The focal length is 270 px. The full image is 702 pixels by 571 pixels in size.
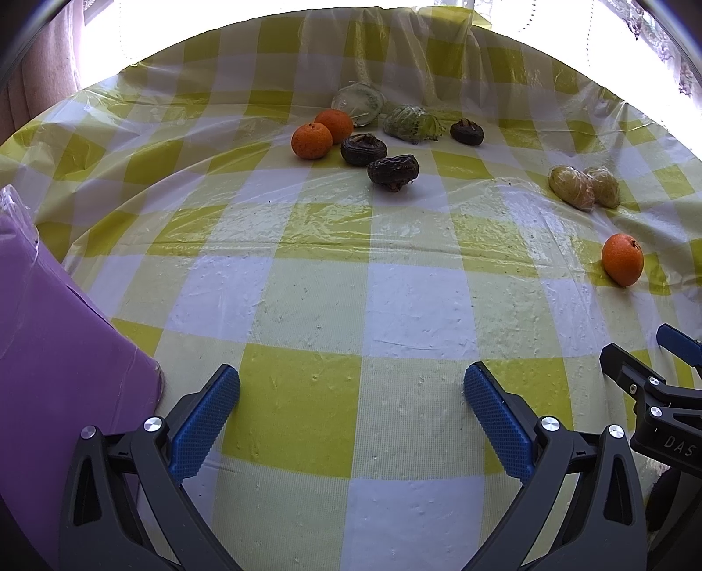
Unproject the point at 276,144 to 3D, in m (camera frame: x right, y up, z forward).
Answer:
(-0.084, 0.161, 0.256)

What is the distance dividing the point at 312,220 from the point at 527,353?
0.15 meters

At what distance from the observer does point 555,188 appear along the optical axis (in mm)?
211

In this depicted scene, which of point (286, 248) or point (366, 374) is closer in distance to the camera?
point (366, 374)

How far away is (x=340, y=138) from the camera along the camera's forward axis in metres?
0.24

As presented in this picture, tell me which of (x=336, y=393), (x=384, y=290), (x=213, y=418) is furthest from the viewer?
(x=384, y=290)

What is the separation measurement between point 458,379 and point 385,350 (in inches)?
1.46

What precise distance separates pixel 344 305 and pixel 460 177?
16.8 centimetres

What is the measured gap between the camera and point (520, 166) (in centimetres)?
24.3

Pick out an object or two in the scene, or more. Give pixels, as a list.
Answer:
- purple bag (52, 351)

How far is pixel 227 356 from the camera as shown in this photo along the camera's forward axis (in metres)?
0.12

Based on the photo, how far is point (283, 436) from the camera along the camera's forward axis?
3.89 inches

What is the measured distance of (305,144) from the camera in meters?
0.21

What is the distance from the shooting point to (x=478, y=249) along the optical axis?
0.528ft

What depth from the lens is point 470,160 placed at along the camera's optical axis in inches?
9.38

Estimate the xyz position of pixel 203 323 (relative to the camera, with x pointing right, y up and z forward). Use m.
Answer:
(-0.081, -0.017, 0.130)

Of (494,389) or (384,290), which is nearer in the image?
(494,389)

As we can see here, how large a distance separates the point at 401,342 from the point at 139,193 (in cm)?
28.1
